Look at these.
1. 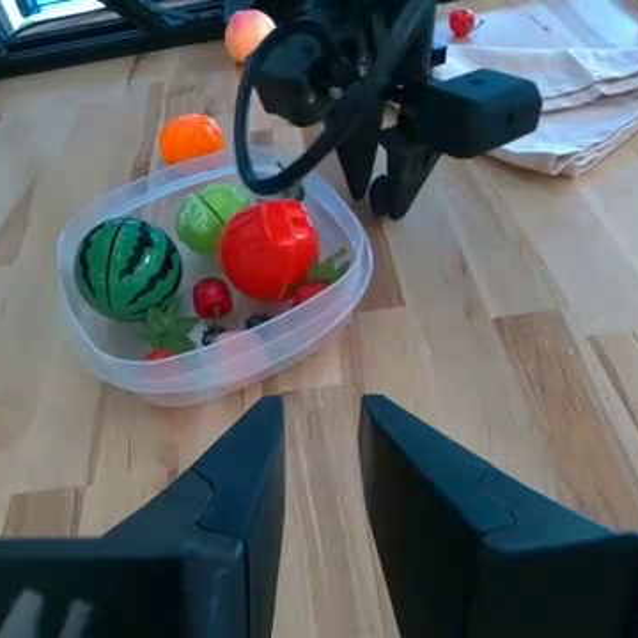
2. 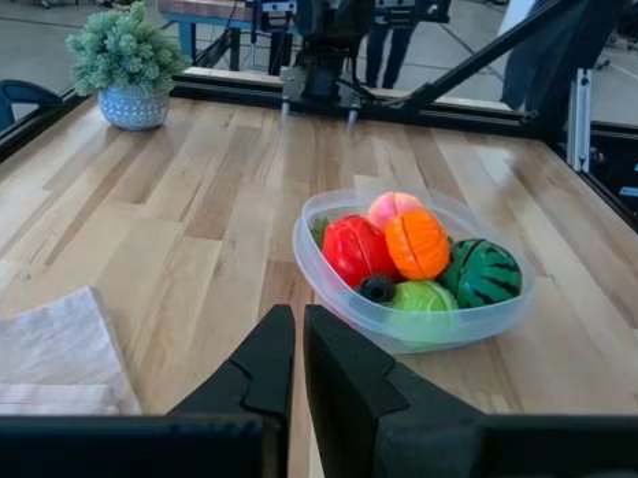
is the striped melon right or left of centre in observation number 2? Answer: right
